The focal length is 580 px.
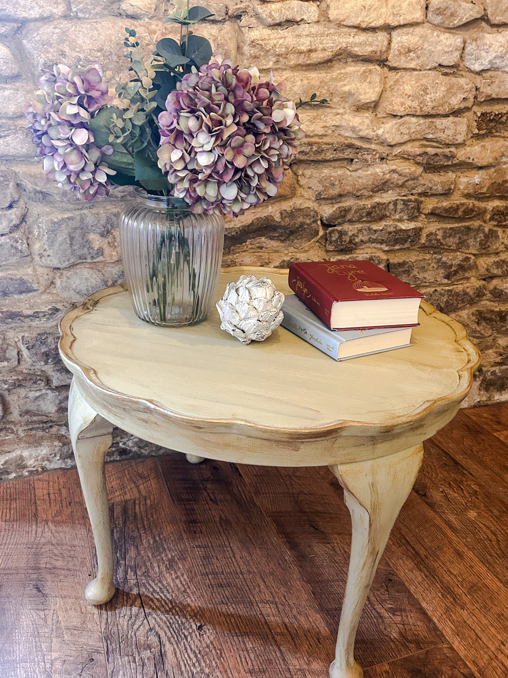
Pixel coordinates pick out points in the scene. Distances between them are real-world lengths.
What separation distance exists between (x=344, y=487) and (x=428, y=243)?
1.11m

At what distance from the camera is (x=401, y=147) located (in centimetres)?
173

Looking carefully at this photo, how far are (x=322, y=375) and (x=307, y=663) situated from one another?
0.62m

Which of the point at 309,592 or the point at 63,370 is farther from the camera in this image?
the point at 63,370

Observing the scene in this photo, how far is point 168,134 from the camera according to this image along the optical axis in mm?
964

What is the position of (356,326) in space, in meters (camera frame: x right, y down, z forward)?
(0.20, -0.02, 1.16)

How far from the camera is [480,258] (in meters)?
1.98

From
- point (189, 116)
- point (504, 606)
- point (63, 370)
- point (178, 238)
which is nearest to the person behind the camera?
point (189, 116)

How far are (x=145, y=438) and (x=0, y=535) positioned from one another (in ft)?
2.41

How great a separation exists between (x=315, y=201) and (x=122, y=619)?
1.20m

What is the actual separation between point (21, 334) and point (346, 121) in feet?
3.51

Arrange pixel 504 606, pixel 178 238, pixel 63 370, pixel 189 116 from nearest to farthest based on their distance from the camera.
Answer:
pixel 189 116, pixel 178 238, pixel 504 606, pixel 63 370

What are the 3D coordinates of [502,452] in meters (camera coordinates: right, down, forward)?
(0.83, 0.38, 1.95)

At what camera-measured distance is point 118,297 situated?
4.53 ft

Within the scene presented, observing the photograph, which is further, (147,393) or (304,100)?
(304,100)

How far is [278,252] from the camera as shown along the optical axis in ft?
5.68

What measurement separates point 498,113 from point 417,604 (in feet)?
4.71

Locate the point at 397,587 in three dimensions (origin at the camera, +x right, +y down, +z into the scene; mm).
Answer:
(345, 597, 1408)

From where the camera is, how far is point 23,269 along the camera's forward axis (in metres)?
1.51

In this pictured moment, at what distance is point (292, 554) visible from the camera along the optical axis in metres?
1.48

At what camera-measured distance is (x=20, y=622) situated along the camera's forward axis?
1.26 m

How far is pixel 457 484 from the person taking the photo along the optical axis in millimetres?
1785
